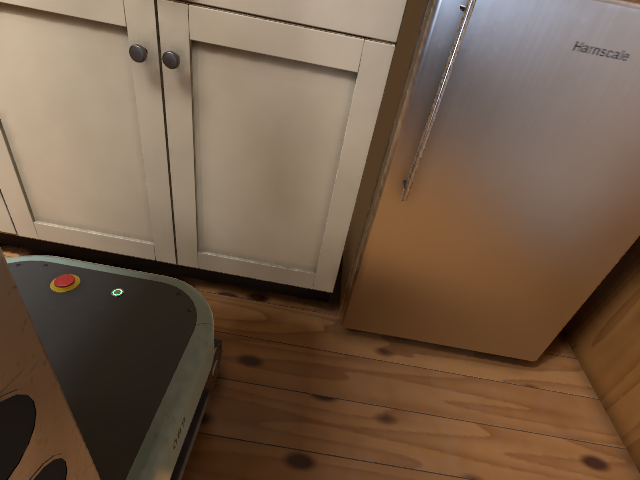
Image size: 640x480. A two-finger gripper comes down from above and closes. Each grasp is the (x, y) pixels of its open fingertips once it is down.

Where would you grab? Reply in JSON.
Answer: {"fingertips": [[46, 288], [82, 278]]}

